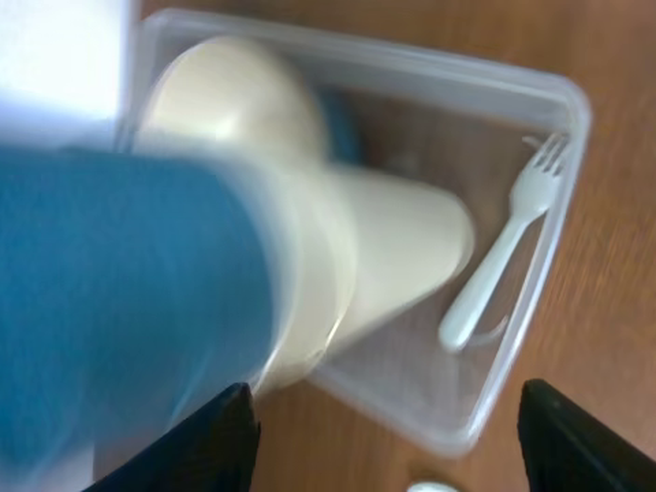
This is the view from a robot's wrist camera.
the container seen at (425, 390) fingertip range:
258 mm
